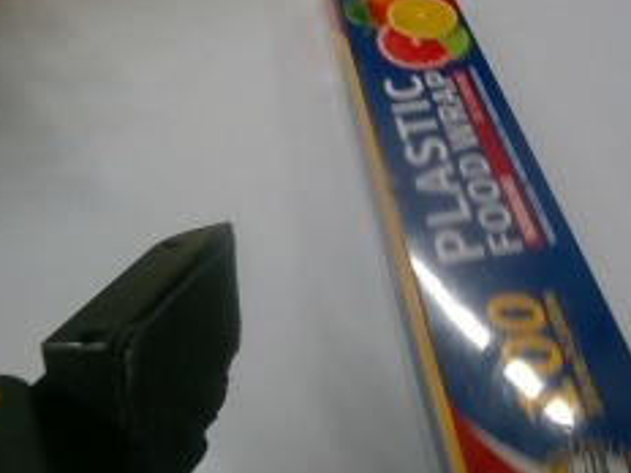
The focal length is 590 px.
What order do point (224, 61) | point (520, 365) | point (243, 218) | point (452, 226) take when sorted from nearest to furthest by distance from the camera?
point (520, 365), point (452, 226), point (243, 218), point (224, 61)

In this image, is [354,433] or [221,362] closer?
[221,362]

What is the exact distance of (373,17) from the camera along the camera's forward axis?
24.1 cm

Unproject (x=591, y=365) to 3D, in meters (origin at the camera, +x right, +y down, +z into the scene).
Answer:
(0.069, 0.033, 0.140)

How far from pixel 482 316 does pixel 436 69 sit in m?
0.11

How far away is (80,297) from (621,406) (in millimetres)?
192

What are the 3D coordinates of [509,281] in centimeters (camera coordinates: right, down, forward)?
(5.4, 1.2, 15.8)

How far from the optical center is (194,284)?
3.30 inches

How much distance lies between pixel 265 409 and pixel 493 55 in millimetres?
216

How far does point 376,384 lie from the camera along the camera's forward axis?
201mm

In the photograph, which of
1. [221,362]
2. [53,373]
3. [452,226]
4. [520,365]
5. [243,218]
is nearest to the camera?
[53,373]

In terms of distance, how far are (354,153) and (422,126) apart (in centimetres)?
7.3

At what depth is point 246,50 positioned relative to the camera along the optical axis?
1.063 ft

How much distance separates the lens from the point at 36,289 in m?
0.24

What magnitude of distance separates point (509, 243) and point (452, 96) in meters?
0.07

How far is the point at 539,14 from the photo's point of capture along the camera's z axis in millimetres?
324

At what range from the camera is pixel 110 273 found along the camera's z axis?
242 millimetres

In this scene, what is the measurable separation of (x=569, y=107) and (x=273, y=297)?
0.17 m

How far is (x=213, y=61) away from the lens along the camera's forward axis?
32.1 cm

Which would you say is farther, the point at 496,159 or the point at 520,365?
the point at 496,159

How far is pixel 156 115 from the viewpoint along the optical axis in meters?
0.30

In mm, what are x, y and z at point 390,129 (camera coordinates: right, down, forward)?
(26, -37, 200)

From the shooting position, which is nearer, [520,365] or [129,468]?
[129,468]
